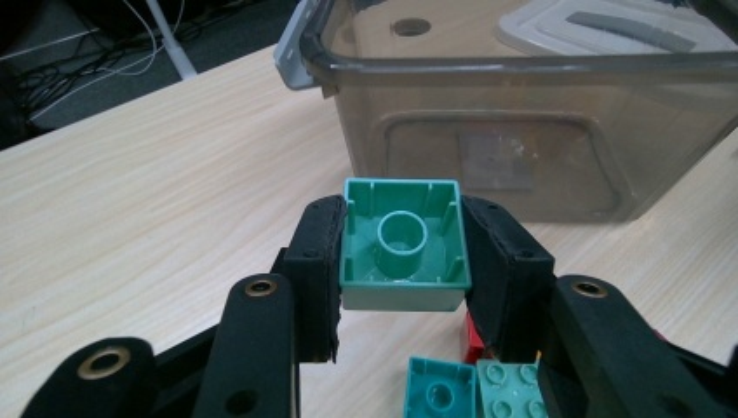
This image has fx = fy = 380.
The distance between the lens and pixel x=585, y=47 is 365 mm.
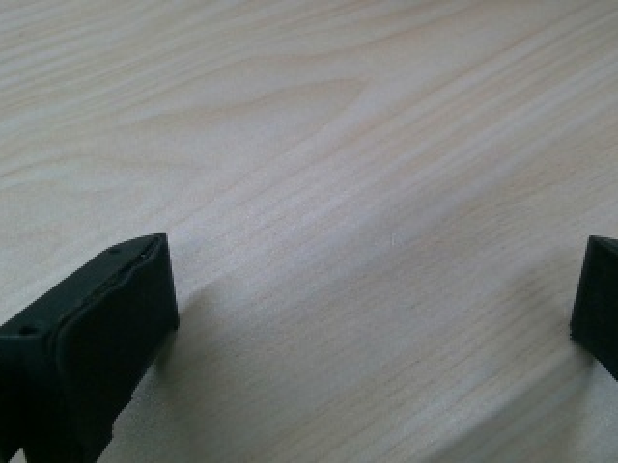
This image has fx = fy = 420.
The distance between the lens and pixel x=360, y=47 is 137 mm.
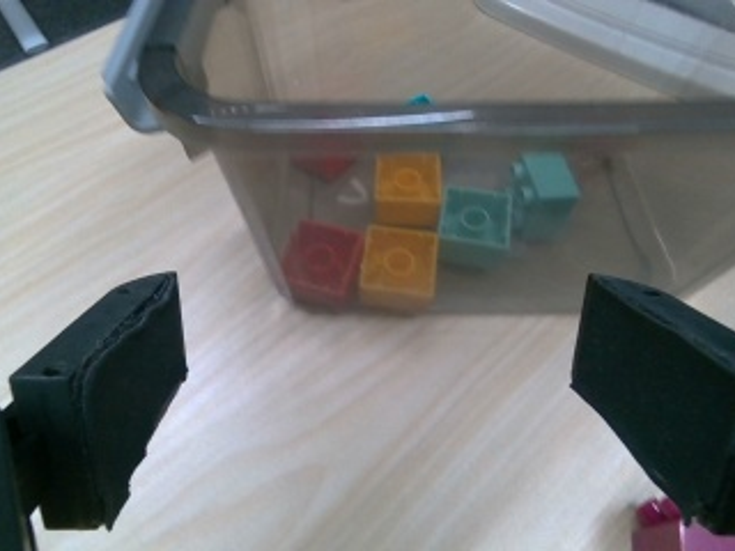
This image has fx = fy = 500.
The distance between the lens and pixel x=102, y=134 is 306 mm.
